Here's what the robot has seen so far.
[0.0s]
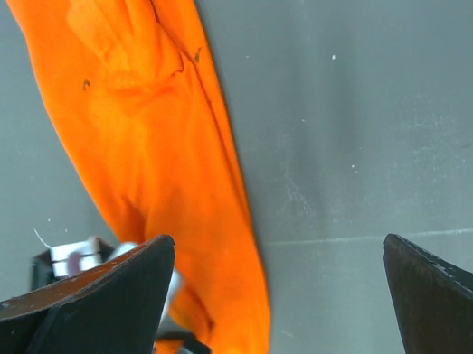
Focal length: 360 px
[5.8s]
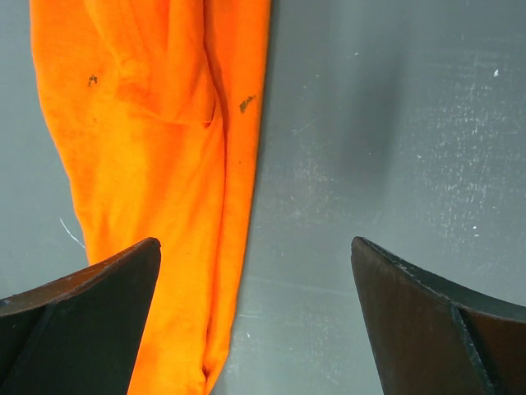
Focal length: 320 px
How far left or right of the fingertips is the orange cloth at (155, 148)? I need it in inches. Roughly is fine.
3 left
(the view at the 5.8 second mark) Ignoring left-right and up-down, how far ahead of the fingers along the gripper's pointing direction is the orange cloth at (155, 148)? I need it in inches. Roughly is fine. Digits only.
3
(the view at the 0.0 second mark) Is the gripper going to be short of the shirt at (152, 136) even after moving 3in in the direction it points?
Yes
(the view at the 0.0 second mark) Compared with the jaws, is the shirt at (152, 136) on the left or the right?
left
